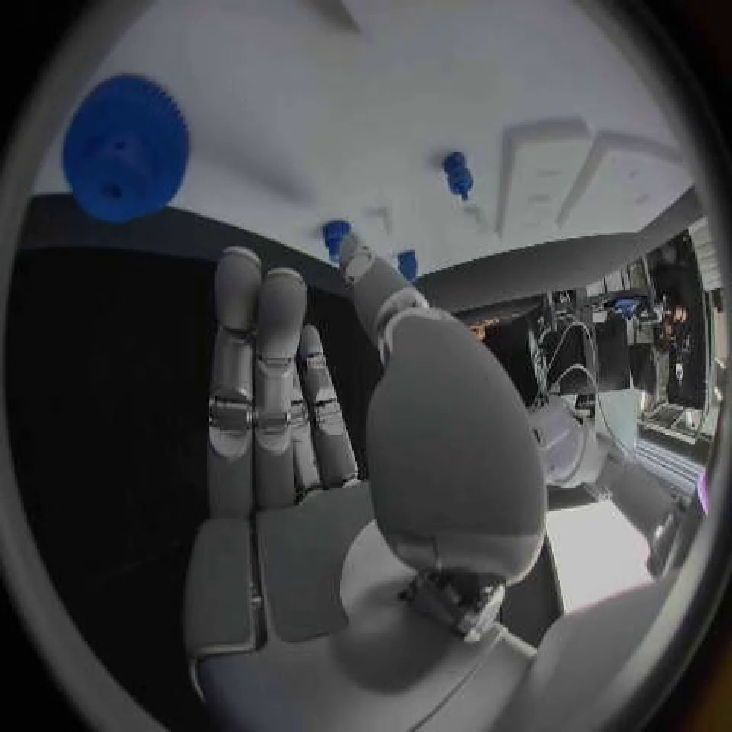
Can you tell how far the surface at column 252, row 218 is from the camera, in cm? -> 11.0 centimeters
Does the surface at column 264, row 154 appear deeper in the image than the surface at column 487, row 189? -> no
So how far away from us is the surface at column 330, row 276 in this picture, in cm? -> 24.0 centimeters
